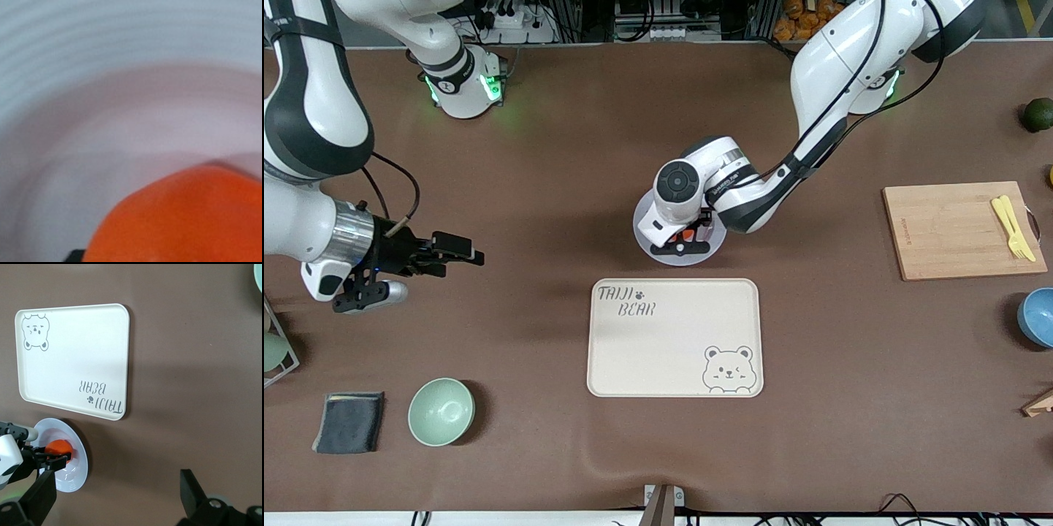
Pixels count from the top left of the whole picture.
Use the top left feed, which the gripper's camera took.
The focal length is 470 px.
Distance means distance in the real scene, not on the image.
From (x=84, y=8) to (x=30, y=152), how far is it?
5.2cm

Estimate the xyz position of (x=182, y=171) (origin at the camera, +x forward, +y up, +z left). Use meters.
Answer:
(0.148, -0.013, -0.017)

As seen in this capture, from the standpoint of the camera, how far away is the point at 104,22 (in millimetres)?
117

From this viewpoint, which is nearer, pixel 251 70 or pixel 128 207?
pixel 251 70

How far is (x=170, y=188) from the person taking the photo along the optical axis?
13.8 centimetres

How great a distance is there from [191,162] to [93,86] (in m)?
0.04

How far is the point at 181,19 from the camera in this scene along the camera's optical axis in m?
0.11

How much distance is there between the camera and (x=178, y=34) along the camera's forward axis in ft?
0.38

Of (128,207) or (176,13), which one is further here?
(128,207)

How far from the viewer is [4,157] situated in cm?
14.7

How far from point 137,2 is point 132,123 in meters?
0.04

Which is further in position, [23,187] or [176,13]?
[23,187]

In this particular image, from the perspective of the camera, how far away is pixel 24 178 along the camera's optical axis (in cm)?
15.6

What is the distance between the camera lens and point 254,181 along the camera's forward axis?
0.14 m

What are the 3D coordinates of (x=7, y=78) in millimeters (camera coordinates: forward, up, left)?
(130, 14, 31)

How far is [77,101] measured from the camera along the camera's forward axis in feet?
0.44

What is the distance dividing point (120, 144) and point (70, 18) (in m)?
0.04
